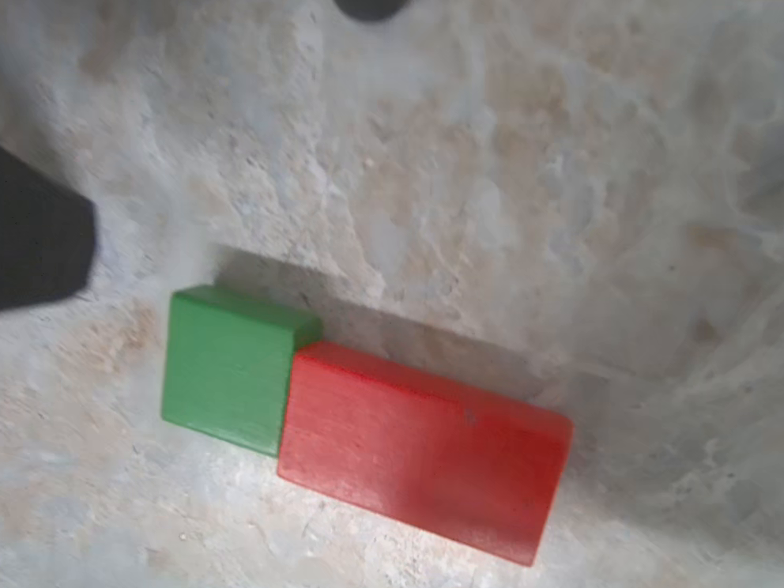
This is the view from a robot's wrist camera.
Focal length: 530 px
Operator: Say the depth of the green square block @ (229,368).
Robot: 119 mm.
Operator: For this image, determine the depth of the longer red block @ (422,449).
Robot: 114 mm.
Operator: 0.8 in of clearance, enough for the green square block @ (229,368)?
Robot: No.
